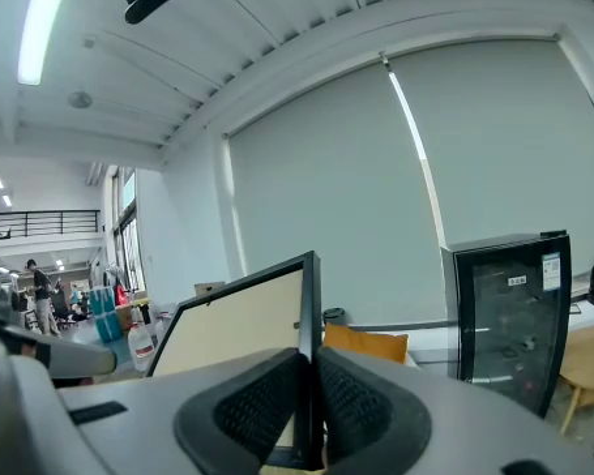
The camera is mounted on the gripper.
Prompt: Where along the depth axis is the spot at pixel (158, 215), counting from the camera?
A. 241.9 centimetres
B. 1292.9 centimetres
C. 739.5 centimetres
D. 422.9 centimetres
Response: A

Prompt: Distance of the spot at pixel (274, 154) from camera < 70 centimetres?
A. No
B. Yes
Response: A

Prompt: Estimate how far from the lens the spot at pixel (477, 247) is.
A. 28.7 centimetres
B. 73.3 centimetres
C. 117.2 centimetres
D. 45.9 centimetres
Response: D

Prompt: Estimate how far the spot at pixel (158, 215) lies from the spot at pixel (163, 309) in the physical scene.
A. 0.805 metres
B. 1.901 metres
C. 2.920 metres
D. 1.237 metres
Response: D

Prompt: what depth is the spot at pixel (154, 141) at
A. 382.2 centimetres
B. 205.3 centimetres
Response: B

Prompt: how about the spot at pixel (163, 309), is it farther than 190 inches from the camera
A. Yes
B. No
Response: B

